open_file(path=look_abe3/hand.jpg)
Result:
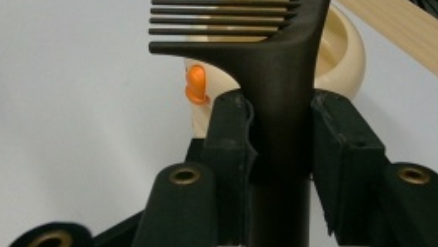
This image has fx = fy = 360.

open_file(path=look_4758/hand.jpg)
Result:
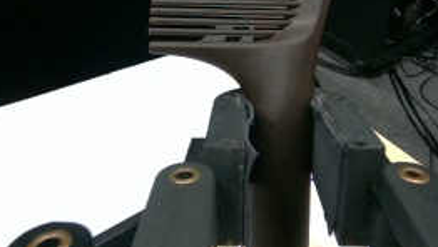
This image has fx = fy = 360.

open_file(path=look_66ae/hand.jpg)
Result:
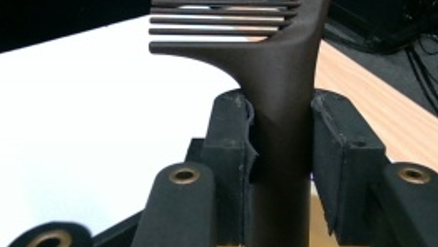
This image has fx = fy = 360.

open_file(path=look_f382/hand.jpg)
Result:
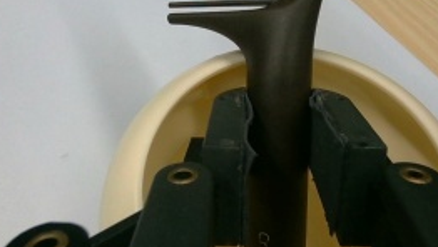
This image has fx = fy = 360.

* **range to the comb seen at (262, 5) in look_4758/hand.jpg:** 9.4 cm
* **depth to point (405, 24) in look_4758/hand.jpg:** 153.3 cm
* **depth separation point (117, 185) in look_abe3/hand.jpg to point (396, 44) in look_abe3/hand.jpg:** 10.1 cm
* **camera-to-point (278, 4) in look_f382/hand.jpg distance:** 9.3 cm
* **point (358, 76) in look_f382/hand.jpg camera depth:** 10.1 cm
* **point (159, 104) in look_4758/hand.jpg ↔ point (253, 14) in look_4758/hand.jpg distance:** 32.1 cm
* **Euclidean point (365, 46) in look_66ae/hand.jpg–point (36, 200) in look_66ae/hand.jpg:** 148.1 cm
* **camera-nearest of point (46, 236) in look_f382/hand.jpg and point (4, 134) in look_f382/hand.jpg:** point (46, 236) in look_f382/hand.jpg
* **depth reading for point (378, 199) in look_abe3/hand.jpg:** 7.1 cm
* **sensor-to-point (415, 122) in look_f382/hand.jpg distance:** 10.2 cm
